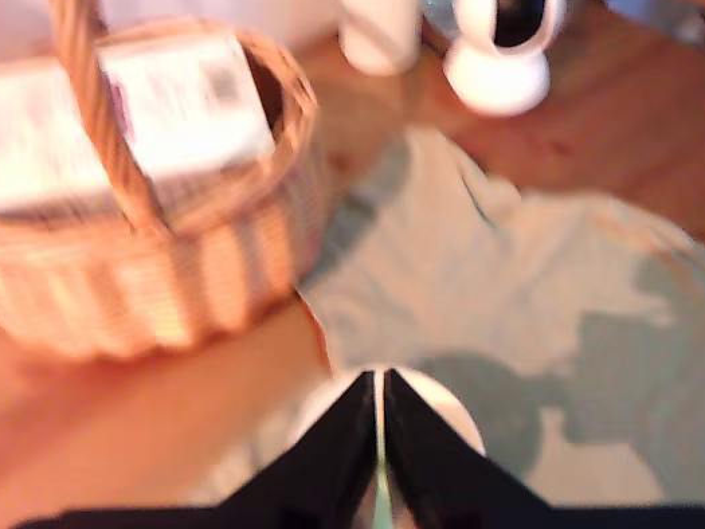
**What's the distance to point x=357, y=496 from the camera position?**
3.6 inches.

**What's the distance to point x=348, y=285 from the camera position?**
15.6 inches.

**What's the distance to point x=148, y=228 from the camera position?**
10.9 inches.

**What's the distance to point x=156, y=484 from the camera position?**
12.8 inches.

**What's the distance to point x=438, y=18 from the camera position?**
21.2 inches.

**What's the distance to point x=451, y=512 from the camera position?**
2.8 inches.

